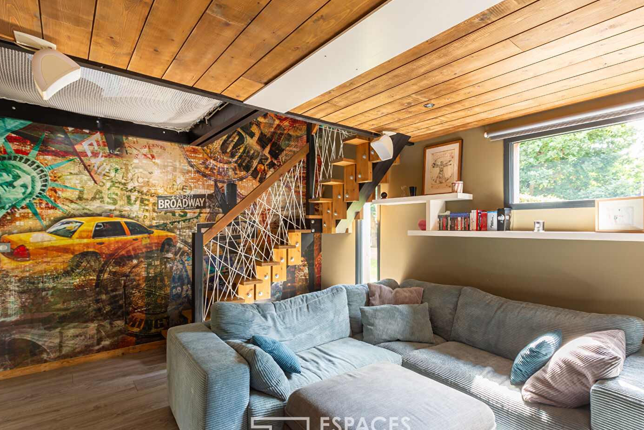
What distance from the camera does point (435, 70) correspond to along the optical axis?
2.03 m

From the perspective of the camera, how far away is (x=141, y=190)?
3.86 m

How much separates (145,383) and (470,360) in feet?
9.01

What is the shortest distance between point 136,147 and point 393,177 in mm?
2896

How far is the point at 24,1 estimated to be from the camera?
4.85 feet

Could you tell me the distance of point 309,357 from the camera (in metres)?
2.58

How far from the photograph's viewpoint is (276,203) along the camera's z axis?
4627mm

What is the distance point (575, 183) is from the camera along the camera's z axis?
267 cm

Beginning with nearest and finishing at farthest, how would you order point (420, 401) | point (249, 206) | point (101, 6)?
point (101, 6) < point (420, 401) < point (249, 206)

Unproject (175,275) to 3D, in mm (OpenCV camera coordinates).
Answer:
(-1666, 698, 4034)

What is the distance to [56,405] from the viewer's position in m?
2.73

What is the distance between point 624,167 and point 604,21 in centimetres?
146

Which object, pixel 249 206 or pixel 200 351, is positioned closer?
pixel 200 351

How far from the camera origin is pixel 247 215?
4399 mm

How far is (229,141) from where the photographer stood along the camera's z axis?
14.3 ft

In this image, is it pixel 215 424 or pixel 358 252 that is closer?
pixel 215 424

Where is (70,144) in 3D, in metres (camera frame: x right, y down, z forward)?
(-2.43, -0.67, 3.55)

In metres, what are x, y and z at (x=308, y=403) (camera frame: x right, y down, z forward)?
(-0.07, 1.04, 1.87)

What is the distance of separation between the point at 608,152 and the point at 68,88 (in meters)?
4.12

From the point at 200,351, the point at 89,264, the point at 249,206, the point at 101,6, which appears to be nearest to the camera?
the point at 101,6

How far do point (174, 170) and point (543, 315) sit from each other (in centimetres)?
387

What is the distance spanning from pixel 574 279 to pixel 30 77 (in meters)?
4.34

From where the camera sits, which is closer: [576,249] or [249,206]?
[576,249]
